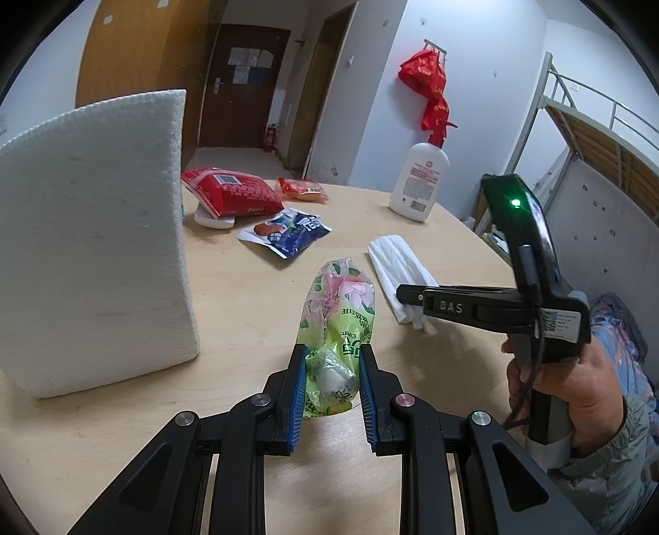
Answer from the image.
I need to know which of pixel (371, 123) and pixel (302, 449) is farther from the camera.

pixel (371, 123)

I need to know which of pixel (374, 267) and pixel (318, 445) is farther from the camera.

pixel (374, 267)

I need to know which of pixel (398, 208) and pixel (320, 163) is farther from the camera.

pixel (320, 163)

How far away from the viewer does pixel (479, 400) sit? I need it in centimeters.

17.3 centimeters

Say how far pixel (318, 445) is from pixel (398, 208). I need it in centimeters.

41.2 centimeters

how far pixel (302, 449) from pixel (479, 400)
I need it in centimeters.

15.8 centimeters

